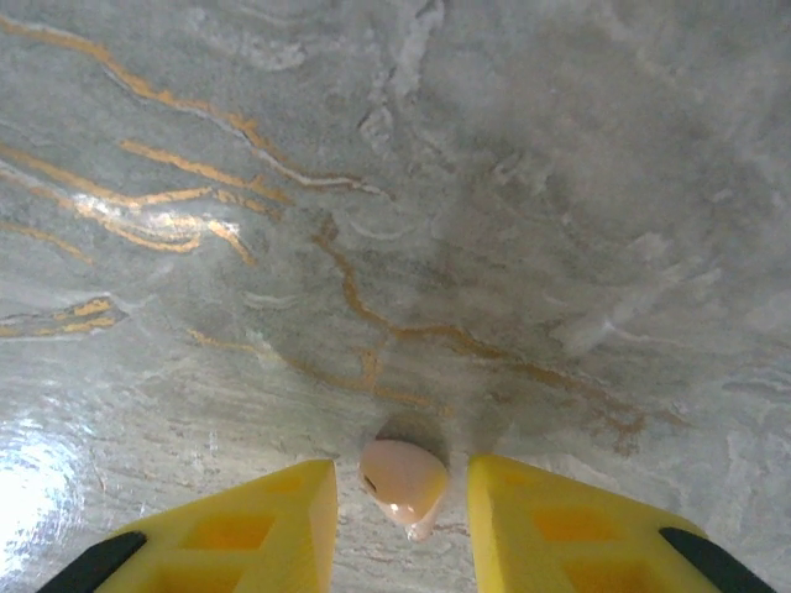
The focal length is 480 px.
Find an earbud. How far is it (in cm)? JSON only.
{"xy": [404, 478], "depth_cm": 9.2}
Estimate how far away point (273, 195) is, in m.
0.066
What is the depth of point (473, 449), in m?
0.096
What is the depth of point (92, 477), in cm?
10.4
